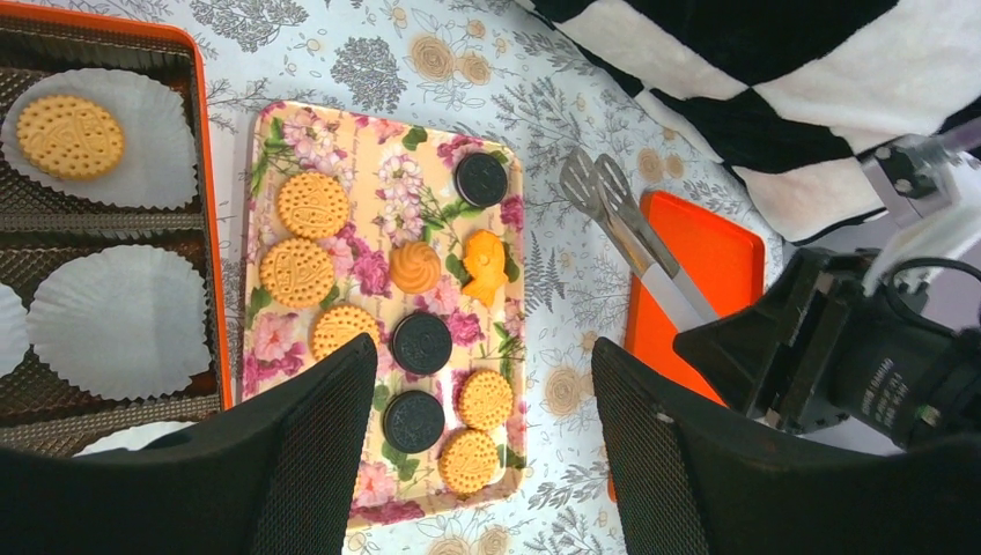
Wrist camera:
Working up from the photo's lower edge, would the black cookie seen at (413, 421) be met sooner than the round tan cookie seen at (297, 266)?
yes
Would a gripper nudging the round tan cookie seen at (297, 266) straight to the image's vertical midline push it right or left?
right
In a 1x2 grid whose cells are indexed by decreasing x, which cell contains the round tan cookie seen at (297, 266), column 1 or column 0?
column 1
